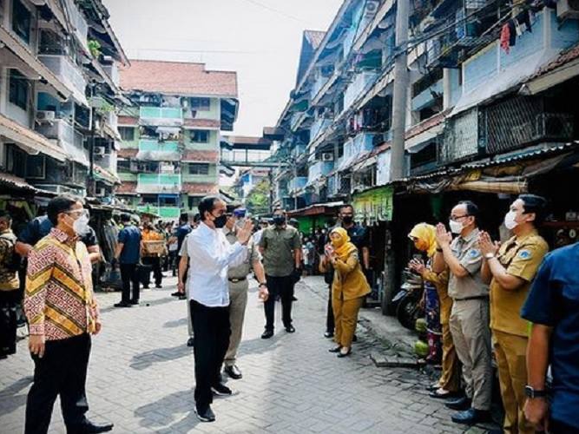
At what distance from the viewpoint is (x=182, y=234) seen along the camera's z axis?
10.5 metres

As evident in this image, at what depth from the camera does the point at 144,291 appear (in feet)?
39.5

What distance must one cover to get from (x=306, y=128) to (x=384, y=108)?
16.9m

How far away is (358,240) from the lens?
7473 mm

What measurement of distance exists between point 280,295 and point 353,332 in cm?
186

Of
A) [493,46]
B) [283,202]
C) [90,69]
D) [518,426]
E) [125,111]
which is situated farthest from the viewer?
[283,202]

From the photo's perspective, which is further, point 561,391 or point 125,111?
point 125,111

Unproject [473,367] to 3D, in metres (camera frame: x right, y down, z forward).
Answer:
(1.75, 1.44, 4.10)

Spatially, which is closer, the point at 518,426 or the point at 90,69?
the point at 518,426

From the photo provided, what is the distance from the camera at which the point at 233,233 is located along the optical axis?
567 cm

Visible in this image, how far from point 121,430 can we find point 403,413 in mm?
2656

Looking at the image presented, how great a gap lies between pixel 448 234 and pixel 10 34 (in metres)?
15.5

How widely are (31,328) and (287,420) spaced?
2.37 m

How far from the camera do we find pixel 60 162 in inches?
805

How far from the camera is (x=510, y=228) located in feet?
11.6

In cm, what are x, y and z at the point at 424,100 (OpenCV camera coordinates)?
(549, -477, 1747)

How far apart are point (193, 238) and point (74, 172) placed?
21.7m

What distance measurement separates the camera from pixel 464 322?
4.12 metres

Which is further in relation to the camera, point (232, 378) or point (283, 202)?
point (283, 202)

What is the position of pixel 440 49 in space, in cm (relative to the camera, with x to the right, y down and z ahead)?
(506, -563, 1436)

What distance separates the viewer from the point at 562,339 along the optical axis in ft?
6.97

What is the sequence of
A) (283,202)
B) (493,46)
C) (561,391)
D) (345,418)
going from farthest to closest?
(283,202), (493,46), (345,418), (561,391)

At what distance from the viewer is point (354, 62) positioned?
2263cm
